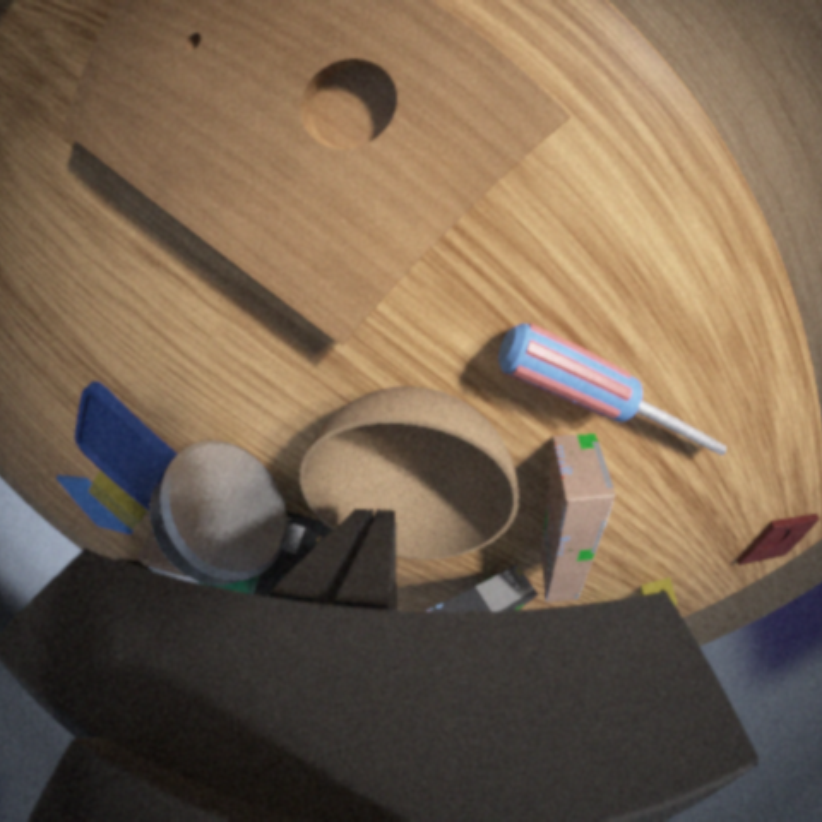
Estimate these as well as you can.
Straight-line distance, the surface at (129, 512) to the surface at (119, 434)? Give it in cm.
Roughly 11 centimetres.
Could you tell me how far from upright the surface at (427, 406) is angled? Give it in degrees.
Roughly 6 deg.
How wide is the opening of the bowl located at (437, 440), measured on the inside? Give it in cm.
Roughly 9 centimetres.
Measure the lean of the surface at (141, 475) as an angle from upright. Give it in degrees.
Roughly 90 deg.
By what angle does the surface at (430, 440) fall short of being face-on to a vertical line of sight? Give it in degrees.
Roughly 0 deg.
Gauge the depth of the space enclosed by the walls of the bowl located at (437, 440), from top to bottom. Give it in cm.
Roughly 4 centimetres.
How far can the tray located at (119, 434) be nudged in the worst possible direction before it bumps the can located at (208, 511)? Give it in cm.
Roughly 3 centimetres.
